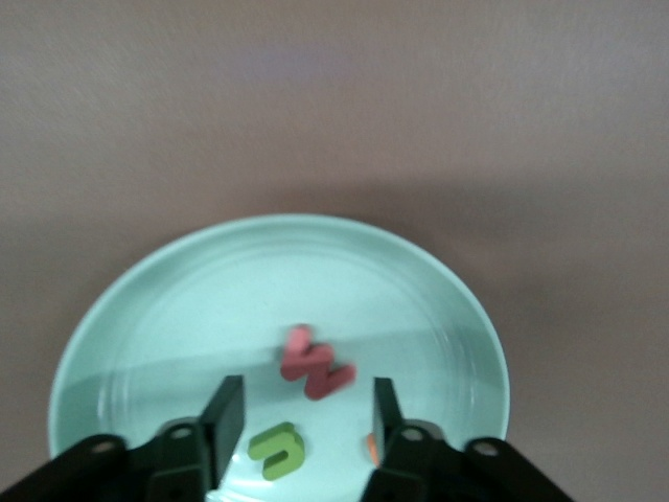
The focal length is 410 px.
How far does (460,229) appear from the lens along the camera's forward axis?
18.9 centimetres

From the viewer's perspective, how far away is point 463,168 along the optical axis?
0.182 m

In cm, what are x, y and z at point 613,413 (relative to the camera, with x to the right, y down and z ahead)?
(15.5, 9.0, 22.4)

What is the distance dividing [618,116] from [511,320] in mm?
107

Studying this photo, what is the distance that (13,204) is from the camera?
164mm

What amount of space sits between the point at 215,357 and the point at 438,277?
4.18 inches

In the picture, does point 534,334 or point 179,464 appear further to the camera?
point 534,334

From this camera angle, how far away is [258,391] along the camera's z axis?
192 mm

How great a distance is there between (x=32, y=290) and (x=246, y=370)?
0.098 m

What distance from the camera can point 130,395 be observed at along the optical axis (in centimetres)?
18.1

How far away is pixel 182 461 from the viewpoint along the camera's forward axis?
0.104 m

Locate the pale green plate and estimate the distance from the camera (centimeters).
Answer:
[210, 283], 17.4 centimeters

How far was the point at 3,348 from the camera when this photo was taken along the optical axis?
0.178 metres

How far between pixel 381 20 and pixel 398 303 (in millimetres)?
121

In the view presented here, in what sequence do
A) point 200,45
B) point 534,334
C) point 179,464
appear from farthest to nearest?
point 534,334 > point 200,45 > point 179,464

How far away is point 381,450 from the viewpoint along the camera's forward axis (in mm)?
126

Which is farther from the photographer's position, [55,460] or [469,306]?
[469,306]

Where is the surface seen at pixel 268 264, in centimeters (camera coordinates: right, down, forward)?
(-3.0, 0.5, 17.5)
